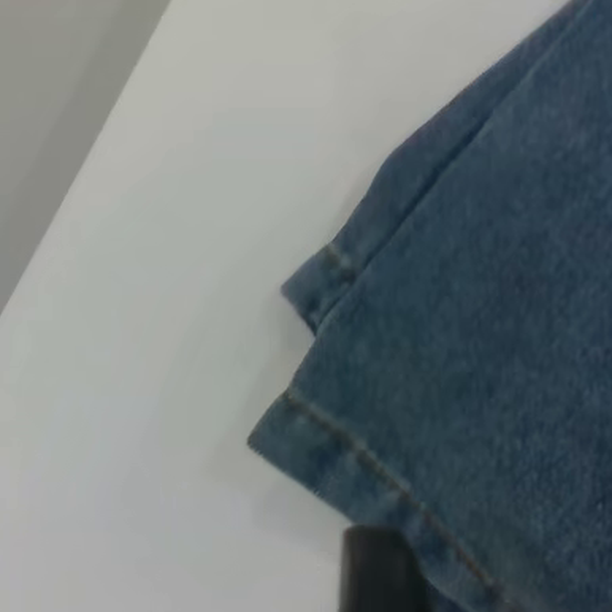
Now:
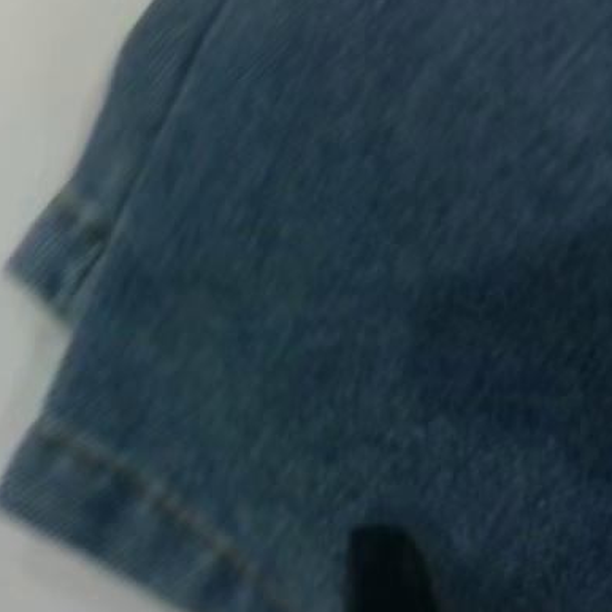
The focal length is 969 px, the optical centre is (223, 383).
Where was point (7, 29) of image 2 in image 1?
out of view
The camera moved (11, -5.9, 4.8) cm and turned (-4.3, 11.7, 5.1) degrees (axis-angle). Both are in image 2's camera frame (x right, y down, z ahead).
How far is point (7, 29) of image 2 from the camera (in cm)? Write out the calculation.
Same point in image 1: out of view, so can't triangulate
Estimated depth ≈ 16.8 cm
